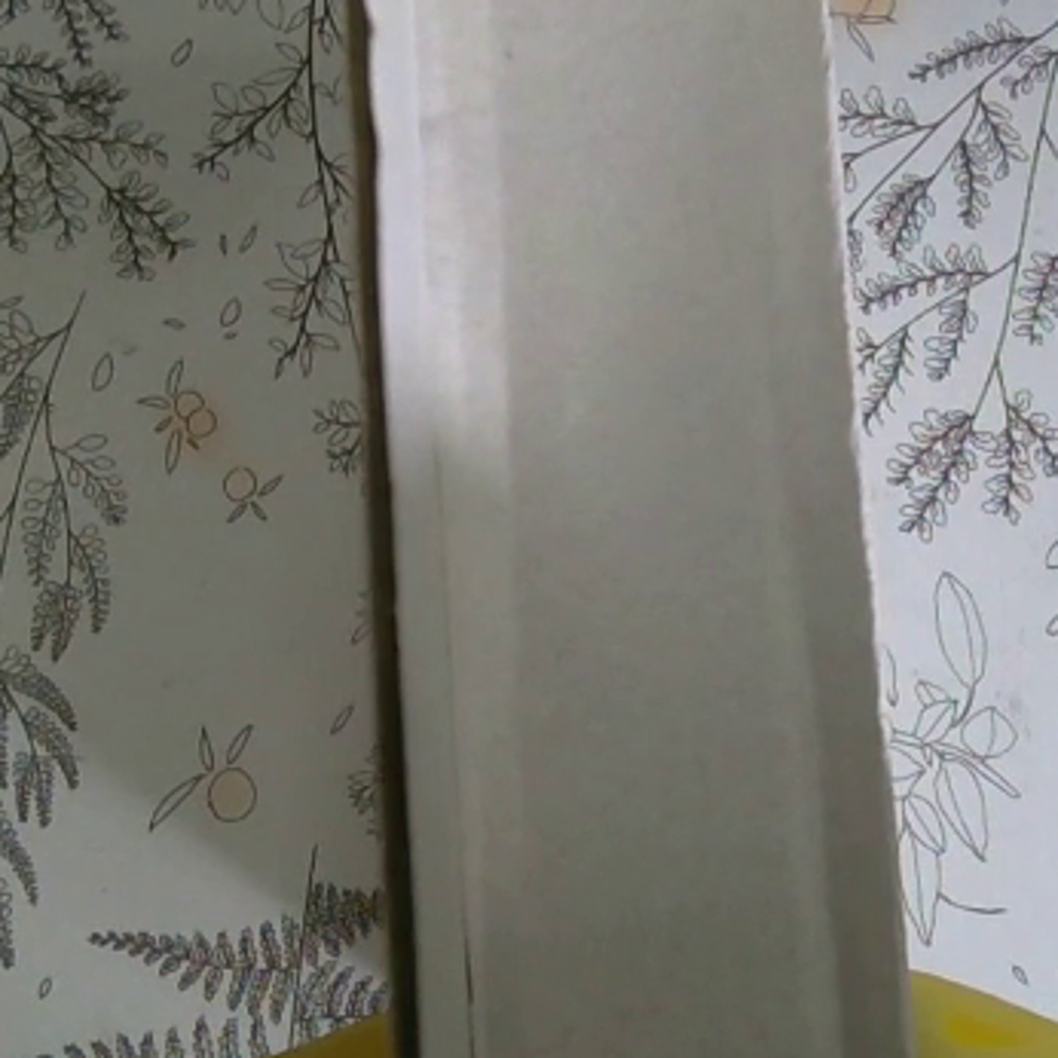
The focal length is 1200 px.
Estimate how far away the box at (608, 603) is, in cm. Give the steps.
Real size ≈ 2.6 cm
Edges: (398, 614), (865, 591)
Size in the image = √((865 − 398)² + (614 − 591)²) = 468 px
Distance from the camera = focal length × real size / size in the image = 1200 × 2.6 / 468 = 6.7 cm
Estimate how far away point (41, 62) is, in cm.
21.1
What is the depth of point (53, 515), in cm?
19.9
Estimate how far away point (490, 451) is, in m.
0.065
